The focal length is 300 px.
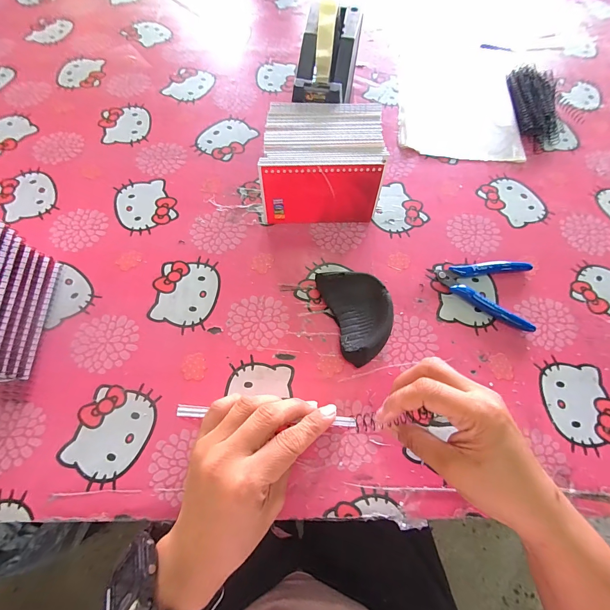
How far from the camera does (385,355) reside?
323mm

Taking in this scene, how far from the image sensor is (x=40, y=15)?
0.560 m

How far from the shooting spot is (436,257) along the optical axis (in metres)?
0.372

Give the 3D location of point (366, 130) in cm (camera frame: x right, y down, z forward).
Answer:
(6.9, -19.7, 34.5)

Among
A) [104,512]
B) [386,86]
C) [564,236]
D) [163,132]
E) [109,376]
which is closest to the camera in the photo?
[104,512]

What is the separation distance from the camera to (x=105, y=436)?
0.288 m

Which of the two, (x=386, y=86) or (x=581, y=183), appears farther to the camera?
(x=386, y=86)

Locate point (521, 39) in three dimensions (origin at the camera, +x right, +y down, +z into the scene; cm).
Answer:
(41.0, -50.2, 57.6)

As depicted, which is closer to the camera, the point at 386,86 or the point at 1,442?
the point at 1,442

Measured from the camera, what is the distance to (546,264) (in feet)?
1.204

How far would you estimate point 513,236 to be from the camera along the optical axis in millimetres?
386

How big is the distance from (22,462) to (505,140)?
694mm

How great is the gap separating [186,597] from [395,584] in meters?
0.237

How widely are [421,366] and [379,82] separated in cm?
50.5

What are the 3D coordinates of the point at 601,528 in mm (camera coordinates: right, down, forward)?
(953, 719, 980)

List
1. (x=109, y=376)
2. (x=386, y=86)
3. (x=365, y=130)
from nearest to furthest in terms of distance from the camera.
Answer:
1. (x=109, y=376)
2. (x=365, y=130)
3. (x=386, y=86)

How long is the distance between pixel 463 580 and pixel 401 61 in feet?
4.446

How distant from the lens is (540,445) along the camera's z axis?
0.291m

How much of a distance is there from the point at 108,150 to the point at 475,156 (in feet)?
1.710

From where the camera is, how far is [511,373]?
0.318 metres

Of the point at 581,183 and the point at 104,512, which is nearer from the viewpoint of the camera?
the point at 104,512

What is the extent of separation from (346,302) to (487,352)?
161 millimetres

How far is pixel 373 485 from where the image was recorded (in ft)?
0.909
